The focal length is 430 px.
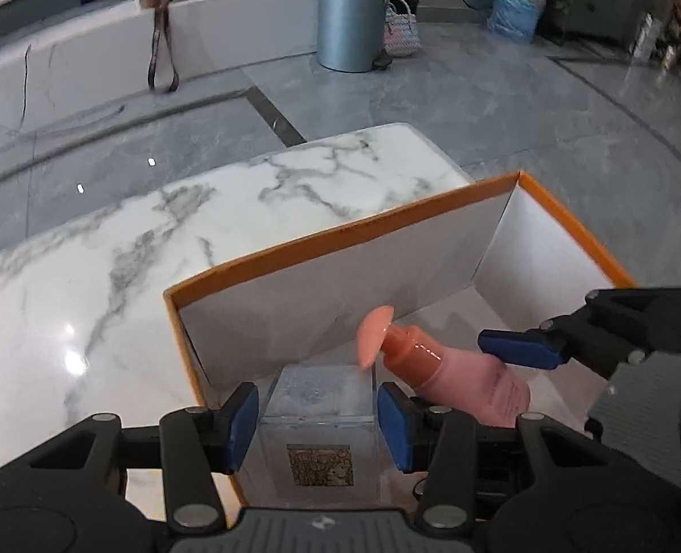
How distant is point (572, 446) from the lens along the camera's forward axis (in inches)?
3.10

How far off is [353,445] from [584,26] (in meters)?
2.973

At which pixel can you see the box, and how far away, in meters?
[343, 239], 0.206 meters

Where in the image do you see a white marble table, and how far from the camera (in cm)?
[36, 310], 28.9 cm

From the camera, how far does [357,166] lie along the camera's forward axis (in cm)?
42.0

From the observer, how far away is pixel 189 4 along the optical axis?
1.166m

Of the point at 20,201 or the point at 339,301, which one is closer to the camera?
the point at 339,301

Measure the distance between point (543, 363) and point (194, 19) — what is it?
1.521m

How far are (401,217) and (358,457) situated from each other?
4.92 inches

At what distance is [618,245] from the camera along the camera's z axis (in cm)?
99.3

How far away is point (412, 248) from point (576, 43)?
2928mm

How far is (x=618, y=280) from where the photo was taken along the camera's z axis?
0.656ft

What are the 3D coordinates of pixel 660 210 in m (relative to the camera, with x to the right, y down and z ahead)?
(1.096, -0.234, 1.135)

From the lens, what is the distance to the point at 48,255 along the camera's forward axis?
1.068 feet

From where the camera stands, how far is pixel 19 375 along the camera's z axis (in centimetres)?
25.2

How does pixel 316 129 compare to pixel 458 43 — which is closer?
pixel 316 129

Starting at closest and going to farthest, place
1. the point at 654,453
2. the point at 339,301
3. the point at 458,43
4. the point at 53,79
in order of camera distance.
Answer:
the point at 654,453 < the point at 339,301 < the point at 53,79 < the point at 458,43

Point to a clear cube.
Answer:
[319, 432]

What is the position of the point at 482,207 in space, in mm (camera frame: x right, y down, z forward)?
(87, -43, 250)

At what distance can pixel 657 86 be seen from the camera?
6.811 feet
